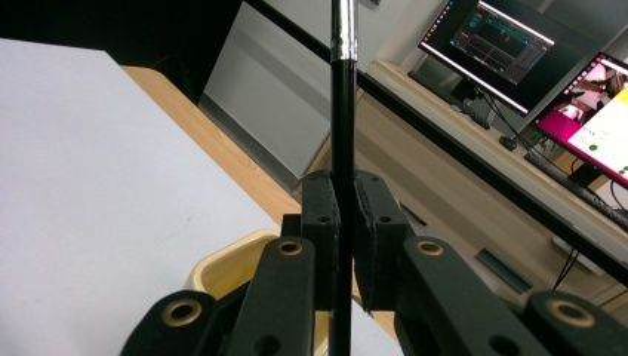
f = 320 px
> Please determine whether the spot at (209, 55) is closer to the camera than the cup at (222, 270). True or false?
False
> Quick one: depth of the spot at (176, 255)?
1.0 ft
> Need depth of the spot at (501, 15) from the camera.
4.6 ft
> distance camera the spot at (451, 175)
4.1 ft
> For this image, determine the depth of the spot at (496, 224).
3.9 ft
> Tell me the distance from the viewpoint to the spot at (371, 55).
4.2 ft
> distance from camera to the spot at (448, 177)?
4.1 ft
